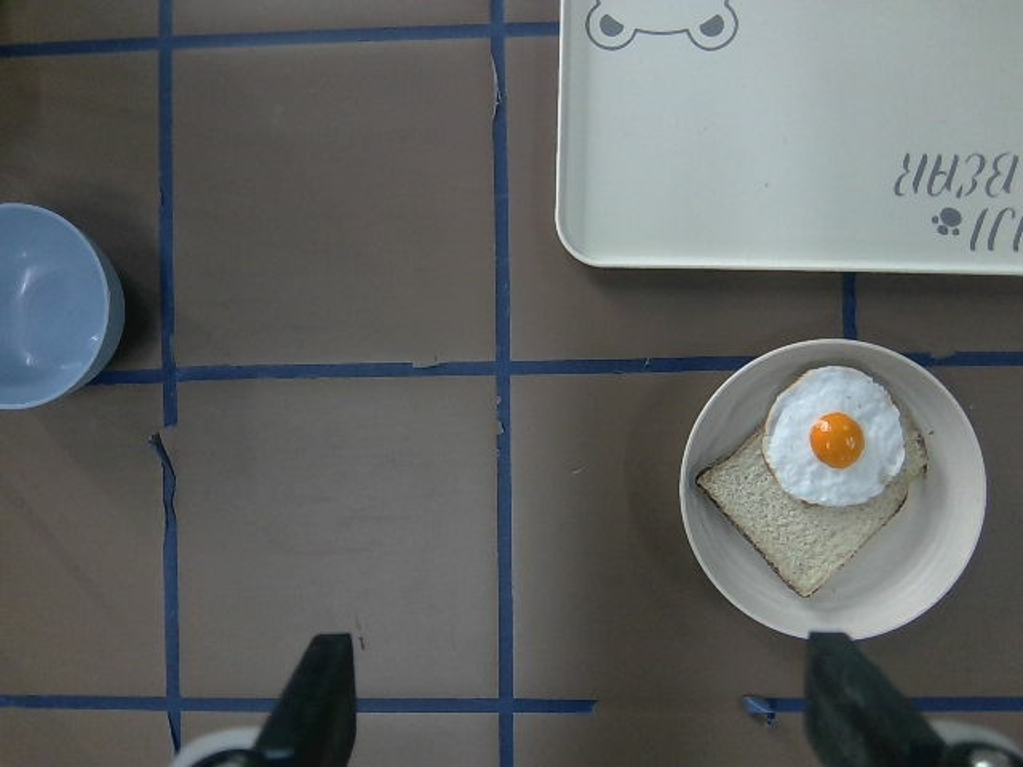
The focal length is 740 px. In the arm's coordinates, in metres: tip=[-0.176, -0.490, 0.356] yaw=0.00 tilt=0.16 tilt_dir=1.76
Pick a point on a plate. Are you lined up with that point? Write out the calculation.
Plate: pixel (915, 560)
Spot straight below the gripper: (554, 490)
Gap right in the picture: about 0.242 m
Gap up in the picture: about -0.052 m
Picture right, in the arm's axes = (cos(yaw), sin(yaw)) = (cos(0.00), sin(0.00)) = (1.000, 0.000)
Picture up, in the arm's axes = (-sin(yaw), cos(yaw)) = (0.000, 1.000)
Move = gap right * picture right + gap up * picture up = 0.242 * (1.000, 0.000) + (-0.052) * (0.000, 1.000) = (0.242, -0.052) m
Target = tip + move = (-0.176, -0.490) + (0.242, -0.052) = (0.066, -0.542) m
Length of the move = sqrt(0.242^2 + (-0.052)^2) = 0.248 m
Lined up (within 0.02 m)? 0.248 >= 0.02, so no
